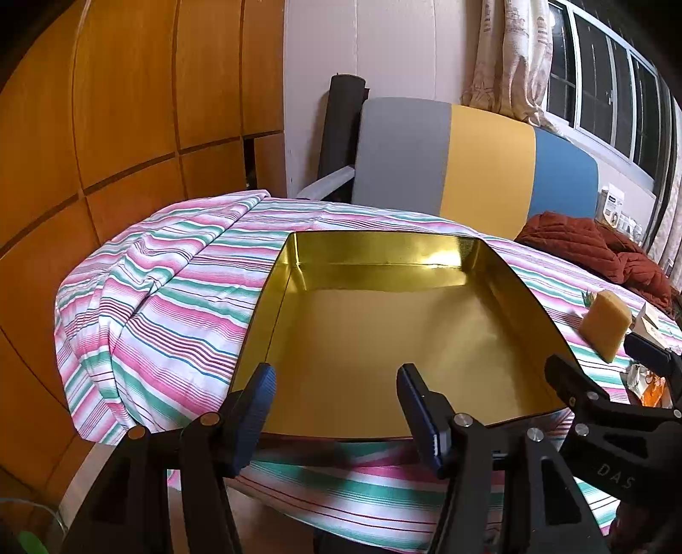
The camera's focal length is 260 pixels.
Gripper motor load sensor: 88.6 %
**Which is further off, the chair at column 469, row 170 or the gold tin at column 383, row 323?**
the chair

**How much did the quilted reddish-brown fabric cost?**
I can't tell its price from the photo.

**How far away from the viewer does the point at column 183, row 343 sit? Round it. Don't use digits.**
twenty-four centimetres

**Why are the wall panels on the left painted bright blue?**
They aren't blue; they're brown wood.

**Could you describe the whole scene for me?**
A shiny, empty square tray sits on a table covered with a striped cloth, with black robot grippers reaching in from the bottom and right. Behind the table is a chair with a back in grey, yellow and blue, near a window with pale curtains. Curved wooden panelling lines the left side, and a few small items and a dark red quilted fabric lie on the right.

**How far is the chair at column 469, row 170 to the gold tin at column 383, row 323? Round it. Don't use digits.**
eighty-eight centimetres

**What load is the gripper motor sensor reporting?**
88.6 %

